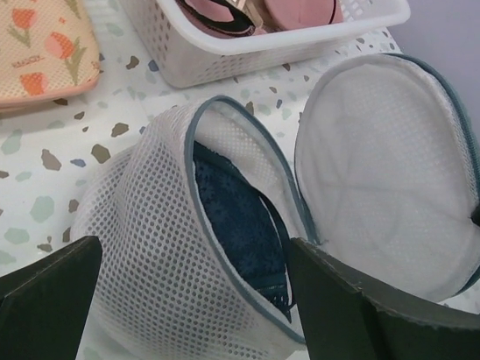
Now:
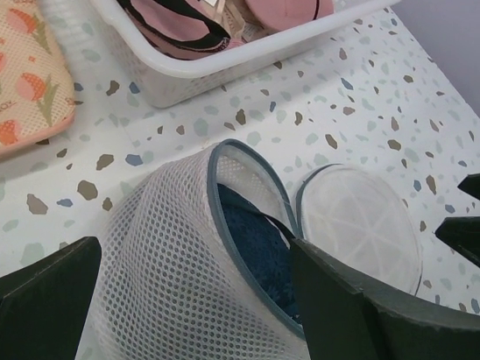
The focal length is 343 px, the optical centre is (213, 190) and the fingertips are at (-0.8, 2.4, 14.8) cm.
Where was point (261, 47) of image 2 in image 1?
[279, 39]
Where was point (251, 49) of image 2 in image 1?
[271, 39]
